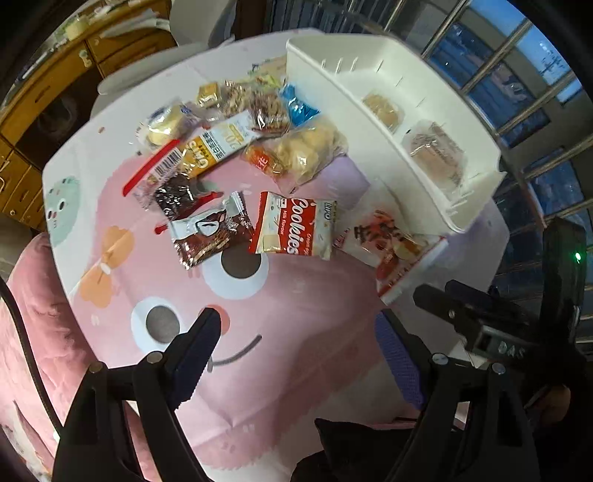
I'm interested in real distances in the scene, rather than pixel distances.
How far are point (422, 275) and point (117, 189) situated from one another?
1.339ft

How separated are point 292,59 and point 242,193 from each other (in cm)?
19.2

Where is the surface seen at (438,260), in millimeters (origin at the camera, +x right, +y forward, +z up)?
(196, 269, -12)

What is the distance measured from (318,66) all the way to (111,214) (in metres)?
0.302

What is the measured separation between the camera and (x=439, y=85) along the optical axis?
0.256 meters

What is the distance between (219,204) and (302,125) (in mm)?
133

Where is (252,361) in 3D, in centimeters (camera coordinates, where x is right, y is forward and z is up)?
(-4.4, 21.2, -11.2)

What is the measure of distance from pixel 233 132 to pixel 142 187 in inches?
4.71

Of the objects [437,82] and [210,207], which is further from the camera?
[437,82]

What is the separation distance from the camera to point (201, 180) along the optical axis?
239 millimetres

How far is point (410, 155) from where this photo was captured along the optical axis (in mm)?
278

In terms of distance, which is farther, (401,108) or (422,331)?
(401,108)

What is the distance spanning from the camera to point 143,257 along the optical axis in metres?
0.212

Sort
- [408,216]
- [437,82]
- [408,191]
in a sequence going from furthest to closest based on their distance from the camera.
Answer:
1. [437,82]
2. [408,216]
3. [408,191]

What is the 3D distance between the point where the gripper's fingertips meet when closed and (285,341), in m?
0.108

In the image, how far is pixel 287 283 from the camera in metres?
0.233

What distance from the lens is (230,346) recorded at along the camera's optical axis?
21.1 centimetres

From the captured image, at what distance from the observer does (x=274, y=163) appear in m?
0.232

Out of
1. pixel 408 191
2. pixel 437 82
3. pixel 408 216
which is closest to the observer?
pixel 408 191

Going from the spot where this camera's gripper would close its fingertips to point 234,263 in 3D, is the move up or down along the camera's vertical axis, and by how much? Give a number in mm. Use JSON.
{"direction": "up", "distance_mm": 23}

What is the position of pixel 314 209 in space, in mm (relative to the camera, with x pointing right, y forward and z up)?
(20, 228, 42)

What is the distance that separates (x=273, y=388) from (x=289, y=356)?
0.131 ft

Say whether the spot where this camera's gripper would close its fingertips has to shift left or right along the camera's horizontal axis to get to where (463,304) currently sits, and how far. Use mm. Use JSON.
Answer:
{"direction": "right", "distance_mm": 117}

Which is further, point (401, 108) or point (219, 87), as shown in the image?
point (401, 108)

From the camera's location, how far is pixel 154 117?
0.202m

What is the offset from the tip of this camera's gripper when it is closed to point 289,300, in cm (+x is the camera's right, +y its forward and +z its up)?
(-0.6, 9.9, -1.5)

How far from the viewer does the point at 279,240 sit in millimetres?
220
